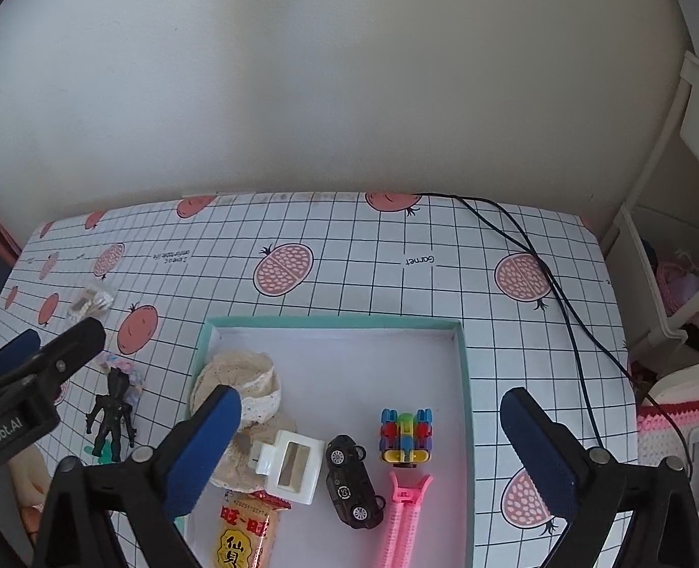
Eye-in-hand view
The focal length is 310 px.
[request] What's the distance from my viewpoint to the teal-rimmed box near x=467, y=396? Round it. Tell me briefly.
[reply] Roughly 22 cm.
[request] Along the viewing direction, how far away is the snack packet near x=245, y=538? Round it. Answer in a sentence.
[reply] The snack packet near x=245, y=538 sits about 17 cm away.
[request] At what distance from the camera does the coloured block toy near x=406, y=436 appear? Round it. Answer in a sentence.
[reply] The coloured block toy near x=406, y=436 sits about 19 cm away.
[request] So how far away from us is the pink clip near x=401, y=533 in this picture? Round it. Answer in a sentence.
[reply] That's 17 cm.
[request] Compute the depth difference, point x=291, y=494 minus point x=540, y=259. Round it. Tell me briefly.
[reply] Estimated -12 cm.
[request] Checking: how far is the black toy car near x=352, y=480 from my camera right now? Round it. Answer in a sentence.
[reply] The camera is 19 cm from the black toy car near x=352, y=480.
